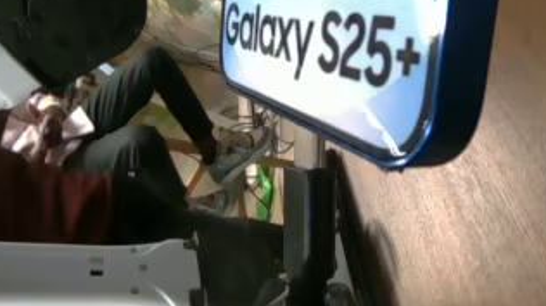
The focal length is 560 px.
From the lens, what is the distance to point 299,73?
8.9 cm

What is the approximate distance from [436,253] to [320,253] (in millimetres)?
381

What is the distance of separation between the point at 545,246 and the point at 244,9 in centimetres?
33.3

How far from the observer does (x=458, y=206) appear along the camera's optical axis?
0.442 metres

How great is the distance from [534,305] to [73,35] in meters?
0.320

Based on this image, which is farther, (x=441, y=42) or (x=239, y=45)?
(x=239, y=45)

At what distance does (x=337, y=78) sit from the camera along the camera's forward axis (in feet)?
0.257

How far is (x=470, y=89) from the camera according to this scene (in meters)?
0.061

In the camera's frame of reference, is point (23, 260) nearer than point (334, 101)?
No

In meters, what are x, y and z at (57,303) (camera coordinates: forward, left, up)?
(0.361, 0.130, -0.091)

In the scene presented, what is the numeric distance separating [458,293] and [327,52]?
0.380m

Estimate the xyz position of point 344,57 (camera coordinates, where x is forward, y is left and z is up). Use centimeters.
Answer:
(7.6, -1.0, 1.3)

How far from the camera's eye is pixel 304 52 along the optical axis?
0.087 m

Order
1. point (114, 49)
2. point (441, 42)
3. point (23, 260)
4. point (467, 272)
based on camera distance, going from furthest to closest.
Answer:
point (467, 272), point (23, 260), point (114, 49), point (441, 42)

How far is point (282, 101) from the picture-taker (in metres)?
0.094

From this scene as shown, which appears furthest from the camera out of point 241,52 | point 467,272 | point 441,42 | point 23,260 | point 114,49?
point 467,272

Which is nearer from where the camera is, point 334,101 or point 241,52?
point 334,101

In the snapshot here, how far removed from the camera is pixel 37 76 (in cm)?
24.6

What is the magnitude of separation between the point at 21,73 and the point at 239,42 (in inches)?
6.51

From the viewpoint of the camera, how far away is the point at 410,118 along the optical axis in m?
0.065

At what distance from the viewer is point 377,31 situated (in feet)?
0.228

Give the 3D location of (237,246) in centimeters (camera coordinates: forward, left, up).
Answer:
(42.0, 2.5, -6.7)

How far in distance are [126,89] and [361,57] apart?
1610 mm
